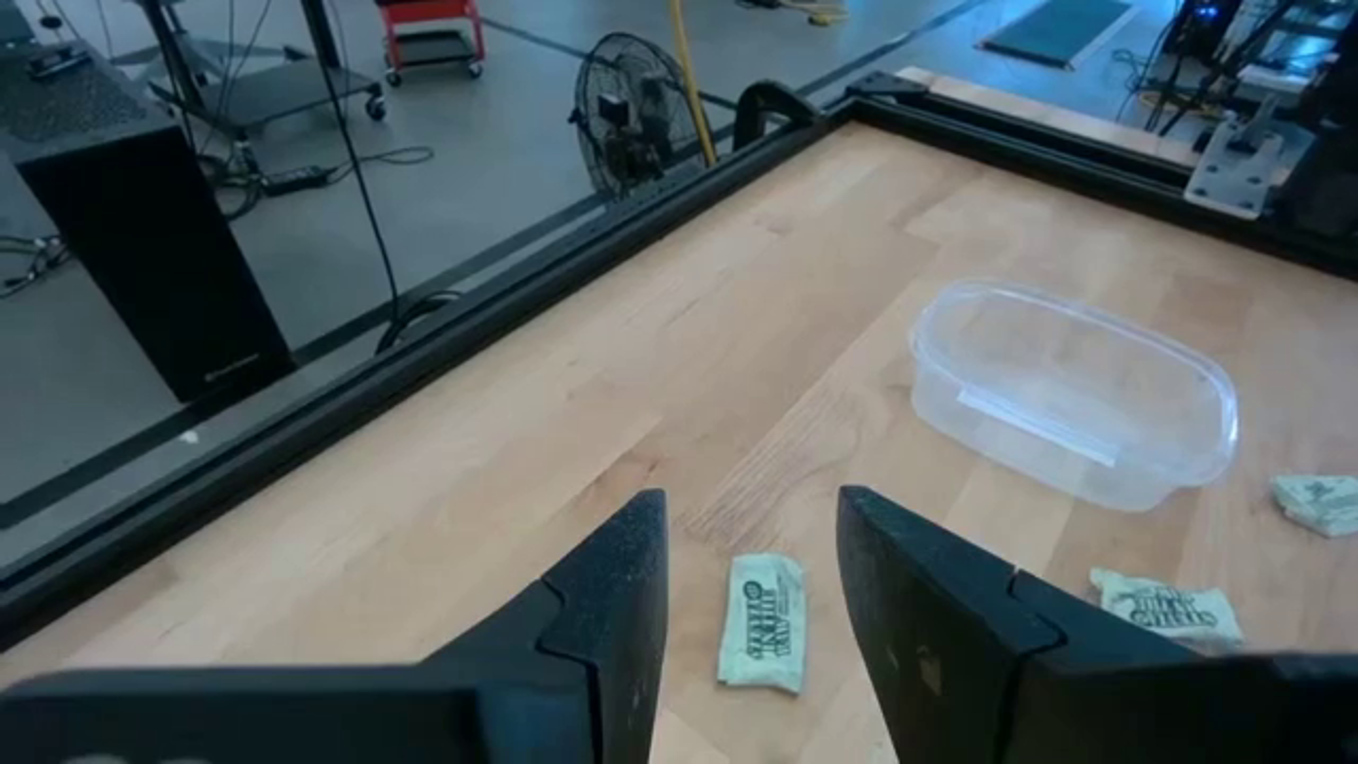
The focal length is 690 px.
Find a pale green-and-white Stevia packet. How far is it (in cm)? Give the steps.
Pixel: (760, 661)
Opposite edges: (759, 684), (775, 555)
Span in the image = sqrt((775 - 759)^2 + (684 - 555)^2) = 130 px
True span: about 5.4 cm
Distance = focal length * true span / span in the image = 690 * 5.4 / 130 = 28.7 cm
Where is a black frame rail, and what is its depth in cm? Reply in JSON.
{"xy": [1100, 170], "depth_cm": 55.7}
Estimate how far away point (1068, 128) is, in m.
0.650
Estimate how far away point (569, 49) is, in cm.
318.3
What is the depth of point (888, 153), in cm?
60.4
